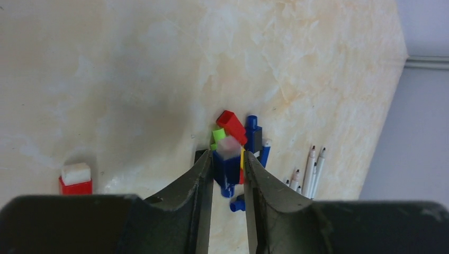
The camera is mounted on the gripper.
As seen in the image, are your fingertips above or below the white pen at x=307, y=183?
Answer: above
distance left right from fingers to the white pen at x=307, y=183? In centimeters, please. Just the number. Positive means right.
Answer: +11.6
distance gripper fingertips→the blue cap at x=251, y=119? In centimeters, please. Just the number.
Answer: 6.2
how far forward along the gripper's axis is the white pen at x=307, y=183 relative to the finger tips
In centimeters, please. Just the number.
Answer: 7.0
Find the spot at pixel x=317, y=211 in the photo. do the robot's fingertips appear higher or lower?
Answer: higher
